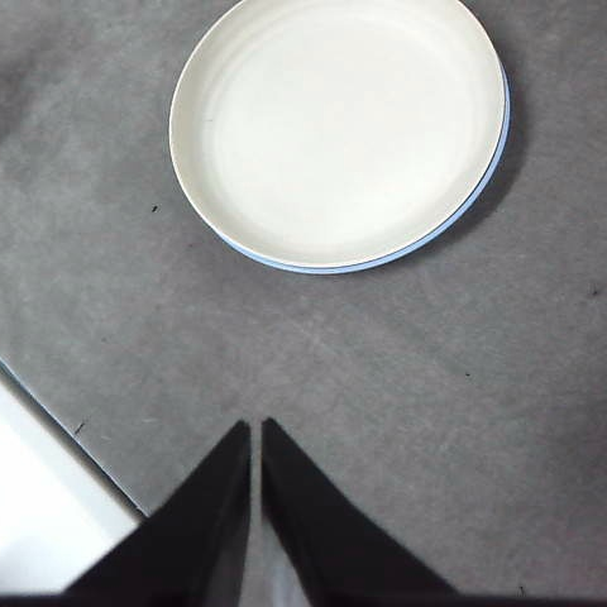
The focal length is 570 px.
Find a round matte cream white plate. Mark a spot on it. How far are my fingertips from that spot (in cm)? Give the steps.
Where the fingertips would meet: pixel (257, 438), depth ≈ 12.3 cm
Round matte cream white plate: pixel (339, 125), depth ≈ 37.2 cm
Forward = object depth - fingertip depth = 37.2 - 12.3 = 24.9 cm
Right of the fingertips ≈ 5.5 cm
Down from the fingertips ≈ -14.4 cm
Total distance = sqrt(forward^2 + right^2 + down^2) = sqrt(24.9^2 + 5.5^2 + (-14.4)^2) = 29.3 cm
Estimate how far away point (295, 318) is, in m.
0.35
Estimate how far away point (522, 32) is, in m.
0.36
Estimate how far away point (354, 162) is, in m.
0.36
